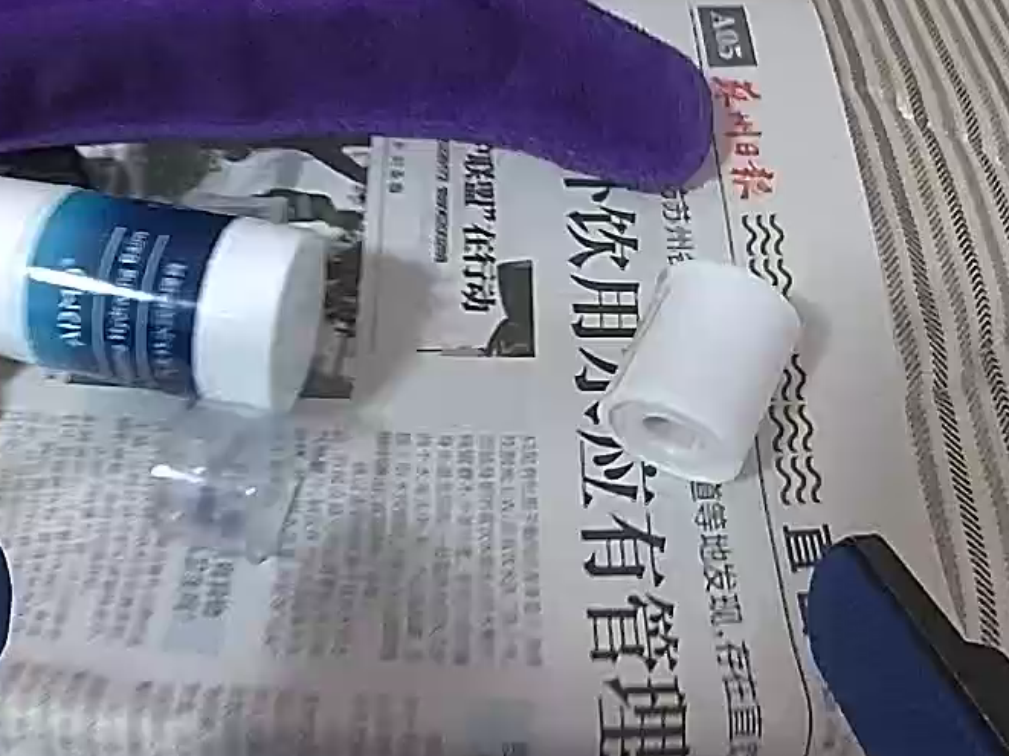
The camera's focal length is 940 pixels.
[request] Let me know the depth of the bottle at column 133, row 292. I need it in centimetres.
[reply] 15.9 centimetres.
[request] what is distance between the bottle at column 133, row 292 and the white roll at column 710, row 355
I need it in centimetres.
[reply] 10.1 centimetres.
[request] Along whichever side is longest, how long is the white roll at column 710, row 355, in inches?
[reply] 1.6 inches.
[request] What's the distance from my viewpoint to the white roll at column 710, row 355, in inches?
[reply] 6.2 inches.
